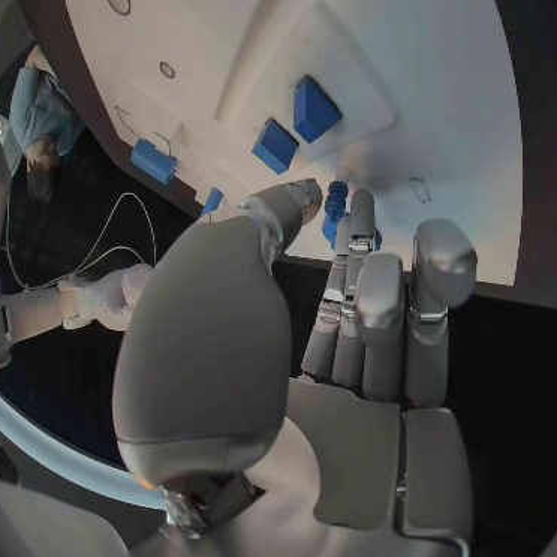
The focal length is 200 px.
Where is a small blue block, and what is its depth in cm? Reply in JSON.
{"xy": [315, 113], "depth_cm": 7.6}
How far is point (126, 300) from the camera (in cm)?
27.6
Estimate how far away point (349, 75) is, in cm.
6.6
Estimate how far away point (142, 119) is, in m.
0.139
